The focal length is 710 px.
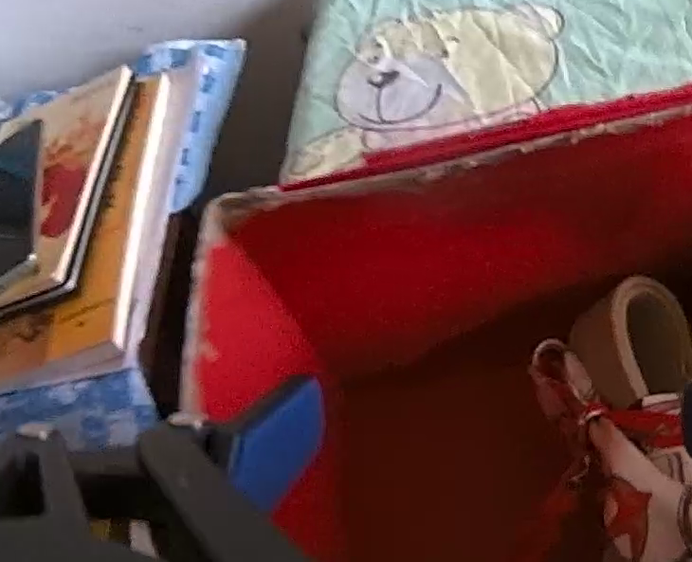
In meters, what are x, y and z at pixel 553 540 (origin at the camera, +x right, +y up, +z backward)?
(0.073, -0.098, -0.242)

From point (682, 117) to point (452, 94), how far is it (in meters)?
0.245

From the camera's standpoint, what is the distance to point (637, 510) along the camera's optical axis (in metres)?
0.193

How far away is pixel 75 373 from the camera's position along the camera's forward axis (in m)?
0.389

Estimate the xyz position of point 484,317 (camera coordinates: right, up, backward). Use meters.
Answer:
(0.053, -0.014, -0.270)

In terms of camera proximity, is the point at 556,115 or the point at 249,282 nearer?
the point at 556,115

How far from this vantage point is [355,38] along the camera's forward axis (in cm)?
49.5

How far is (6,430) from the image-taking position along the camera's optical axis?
1.284ft

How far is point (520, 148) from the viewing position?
201 millimetres

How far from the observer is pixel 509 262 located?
243mm

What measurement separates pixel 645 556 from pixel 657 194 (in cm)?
11.8

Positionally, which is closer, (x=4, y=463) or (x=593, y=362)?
(x=4, y=463)

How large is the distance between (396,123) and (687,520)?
30.0 cm

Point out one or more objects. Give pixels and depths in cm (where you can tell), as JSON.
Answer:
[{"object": "beige roll", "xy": [638, 335], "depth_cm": 24.7}, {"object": "red cardboard box", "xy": [486, 250], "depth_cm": 23.7}, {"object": "red tie", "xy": [644, 425]}, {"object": "green bear-print sheet", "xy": [581, 13], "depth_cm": 43.5}, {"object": "phone", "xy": [3, 212], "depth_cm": 46.2}]

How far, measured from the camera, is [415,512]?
0.911ft

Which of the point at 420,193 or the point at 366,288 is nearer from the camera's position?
the point at 420,193

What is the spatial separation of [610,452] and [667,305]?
0.066 meters

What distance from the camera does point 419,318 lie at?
26.9cm
